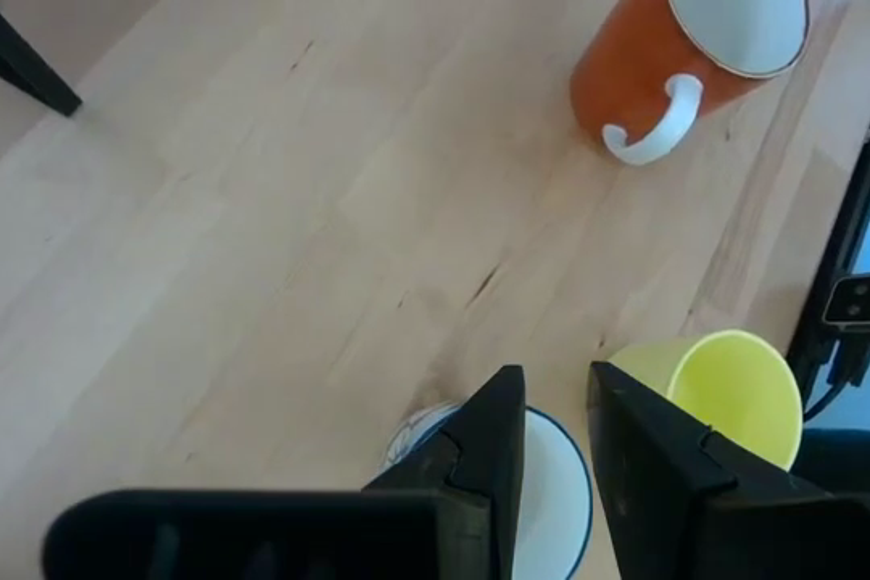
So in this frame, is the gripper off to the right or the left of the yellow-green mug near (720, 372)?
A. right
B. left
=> B
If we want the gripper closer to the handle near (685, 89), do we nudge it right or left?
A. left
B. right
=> B
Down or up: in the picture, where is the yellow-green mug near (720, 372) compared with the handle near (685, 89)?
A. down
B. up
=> A
